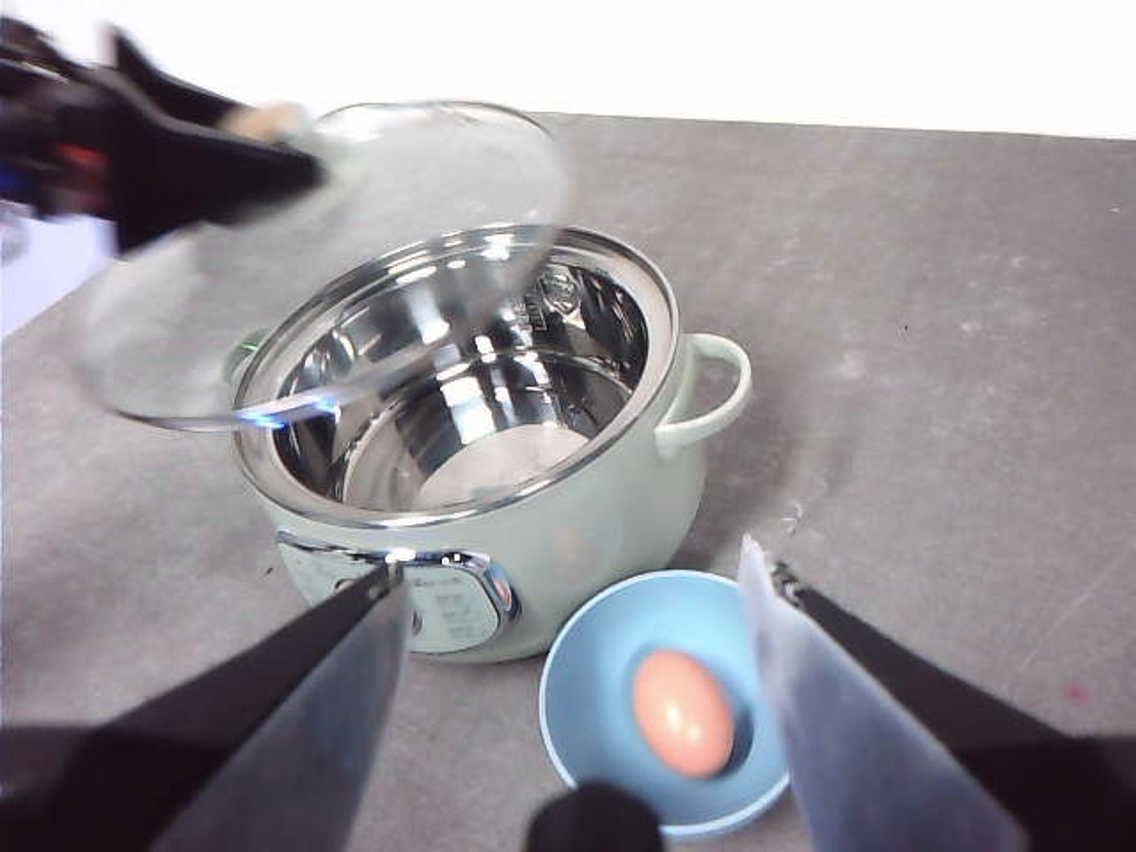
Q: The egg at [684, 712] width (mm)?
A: 42 mm.
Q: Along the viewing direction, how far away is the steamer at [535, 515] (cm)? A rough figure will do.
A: 35 cm.
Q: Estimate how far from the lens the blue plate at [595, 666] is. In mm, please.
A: 388 mm.
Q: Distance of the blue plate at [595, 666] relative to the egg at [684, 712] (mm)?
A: 50 mm.
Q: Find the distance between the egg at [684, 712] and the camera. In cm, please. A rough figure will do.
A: 36 cm.
